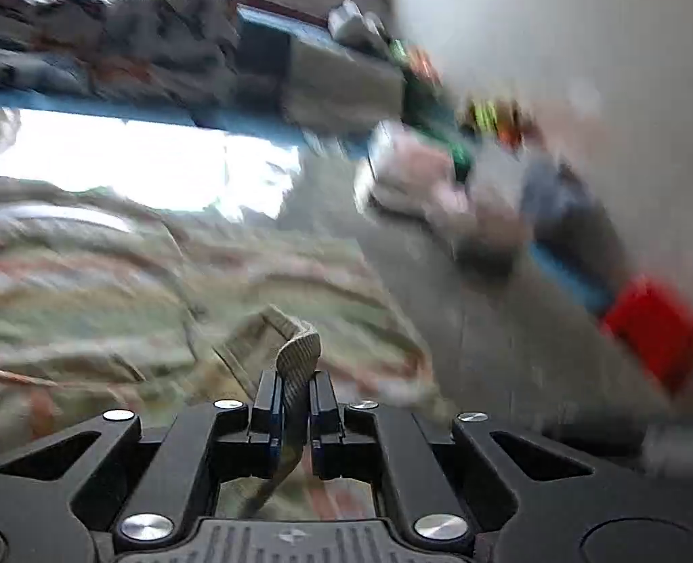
**Question:** What's the range from the camera to the spot at pixel (643,417) in inches?
**Answer:** 9.3

**Question:** how far the spot at pixel (428,374) from the spot at pixel (643,417)
[inches]
**Answer:** 6.2

**Question:** I need the actual distance from the spot at pixel (658,555) to the spot at pixel (95,383), not the on-screen one. [inches]
**Answer:** 10.3

**Question:** Q: distance between the spot at pixel (150,326) and the spot at pixel (594,186) in inches?
**Answer:** 77.1

**Question:** What's the range from the camera to the spot at pixel (654,340) in inches?
**Answer:** 52.3

